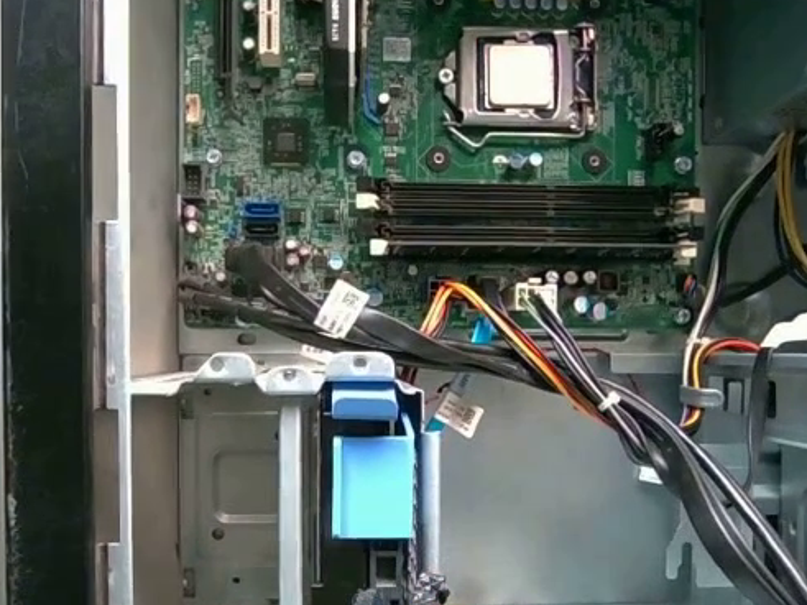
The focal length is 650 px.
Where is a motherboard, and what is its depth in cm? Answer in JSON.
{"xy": [406, 125], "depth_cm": 30.4}
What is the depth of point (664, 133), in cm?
30.1
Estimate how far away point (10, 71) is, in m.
0.143
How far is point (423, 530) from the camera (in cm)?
17.7
